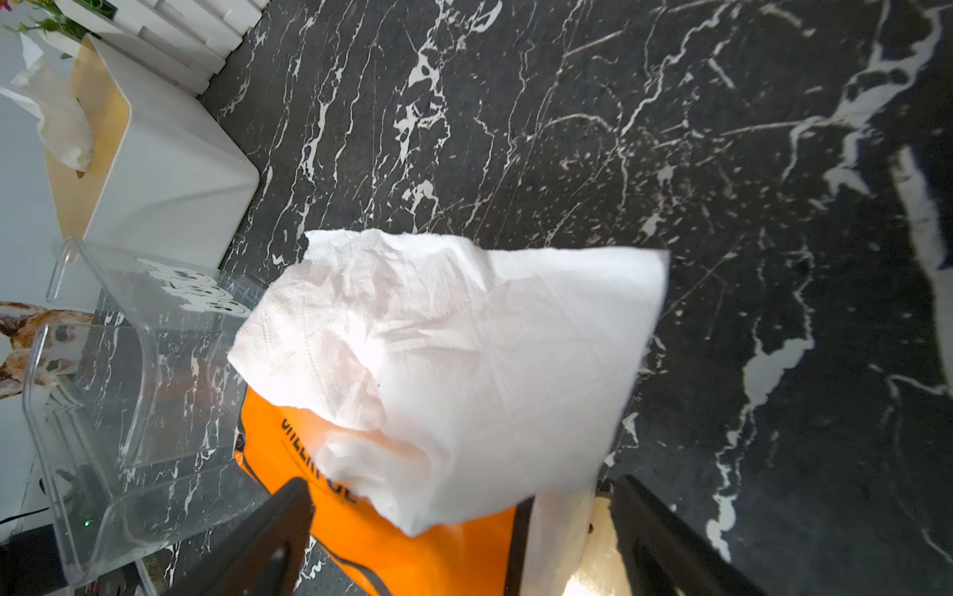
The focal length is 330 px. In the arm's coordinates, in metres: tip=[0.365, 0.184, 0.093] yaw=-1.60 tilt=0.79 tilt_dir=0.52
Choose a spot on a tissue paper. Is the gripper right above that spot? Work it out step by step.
Tissue paper: at (67, 147)
Going straight down, the gripper lands at: (539, 441)
Error right in the image ~ -0.324 m
Error up in the image ~ 0.184 m
Image right, in the arm's axes = (cos(yaw), sin(yaw)) = (cos(-1.60), sin(-1.60)) = (-0.029, -1.000)
Image up, in the arm's axes = (-sin(yaw), cos(yaw)) = (1.000, -0.029)
Move = error right * image right + error up * image up = -0.324 * (-0.029, -1.000) + 0.184 * (1.000, -0.029) = (0.193, 0.319) m
Target = tip + move = (0.365, 0.184) + (0.193, 0.319) = (0.558, 0.503) m
Length of the move = sqrt(0.193**2 + 0.319**2) = 0.373 m
Lined up (within 0.02 m)? 0.373 >= 0.02, so no
